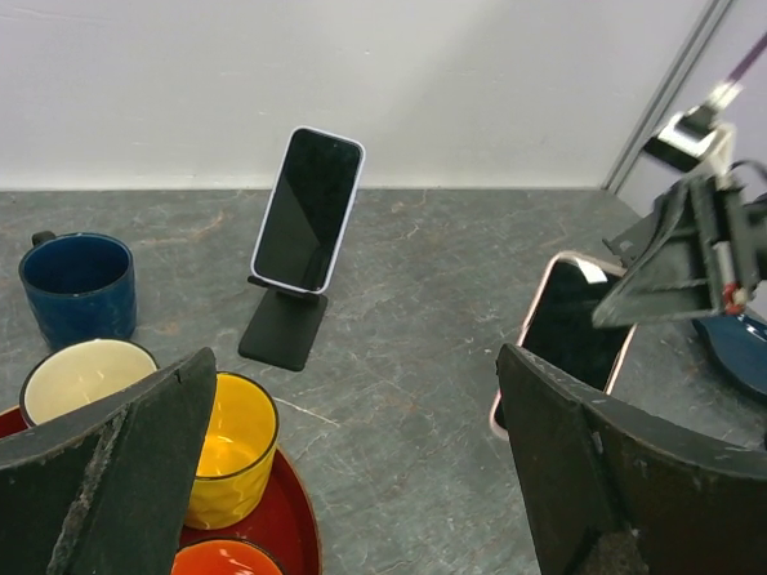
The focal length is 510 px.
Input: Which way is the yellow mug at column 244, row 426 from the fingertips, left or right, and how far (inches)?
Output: left by 3.6
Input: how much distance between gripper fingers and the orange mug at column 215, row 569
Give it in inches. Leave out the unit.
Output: 9.2
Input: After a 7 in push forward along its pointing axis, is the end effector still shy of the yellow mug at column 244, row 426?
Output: No
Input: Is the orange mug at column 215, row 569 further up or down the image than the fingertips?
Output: Down
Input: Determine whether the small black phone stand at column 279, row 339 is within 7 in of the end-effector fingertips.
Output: No
